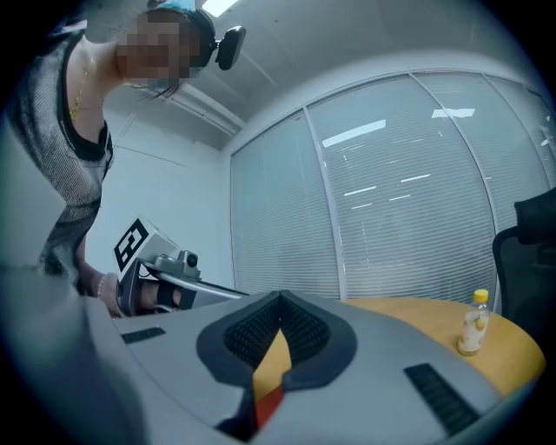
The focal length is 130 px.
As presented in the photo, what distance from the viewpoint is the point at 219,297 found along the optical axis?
104 mm

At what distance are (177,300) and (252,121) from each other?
199.3 centimetres

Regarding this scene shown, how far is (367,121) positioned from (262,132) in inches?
42.01

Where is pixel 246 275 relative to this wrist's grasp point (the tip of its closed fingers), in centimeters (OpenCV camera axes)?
(-32.7, 44.4, 109.1)

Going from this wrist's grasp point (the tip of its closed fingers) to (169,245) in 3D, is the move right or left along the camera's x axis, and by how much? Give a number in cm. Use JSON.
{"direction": "left", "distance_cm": 13.0}

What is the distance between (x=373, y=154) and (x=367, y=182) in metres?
0.213

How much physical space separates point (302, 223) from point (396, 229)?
24.12 inches

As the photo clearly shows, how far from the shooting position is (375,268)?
65.8cm

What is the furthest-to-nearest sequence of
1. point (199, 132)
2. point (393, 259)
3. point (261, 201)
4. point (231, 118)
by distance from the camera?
point (199, 132) → point (231, 118) → point (261, 201) → point (393, 259)

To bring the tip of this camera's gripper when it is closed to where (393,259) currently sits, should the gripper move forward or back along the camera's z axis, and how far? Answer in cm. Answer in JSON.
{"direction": "forward", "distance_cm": 50.0}

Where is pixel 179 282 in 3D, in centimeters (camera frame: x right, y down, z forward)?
(-9.8, 5.6, 10.2)

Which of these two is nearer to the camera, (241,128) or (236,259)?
(236,259)

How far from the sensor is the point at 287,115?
3.657 feet

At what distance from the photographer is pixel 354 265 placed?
0.730m

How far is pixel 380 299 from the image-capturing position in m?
0.558

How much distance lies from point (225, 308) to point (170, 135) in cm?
219.0

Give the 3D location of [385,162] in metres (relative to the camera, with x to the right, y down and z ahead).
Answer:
(0.668, -0.390, 0.662)

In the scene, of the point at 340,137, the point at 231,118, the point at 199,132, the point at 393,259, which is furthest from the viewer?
the point at 199,132

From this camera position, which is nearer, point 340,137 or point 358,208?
point 358,208

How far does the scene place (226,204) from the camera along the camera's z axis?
1472 millimetres

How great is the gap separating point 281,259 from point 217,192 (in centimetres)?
120.3

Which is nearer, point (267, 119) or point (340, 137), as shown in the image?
point (340, 137)

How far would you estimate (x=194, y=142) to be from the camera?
146.8 centimetres

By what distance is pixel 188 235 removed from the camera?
1.185m

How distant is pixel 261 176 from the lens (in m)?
1.230

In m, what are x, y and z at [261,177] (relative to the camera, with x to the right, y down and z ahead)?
(-0.193, -0.450, 1.229)

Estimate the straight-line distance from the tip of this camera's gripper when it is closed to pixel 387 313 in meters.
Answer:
0.665
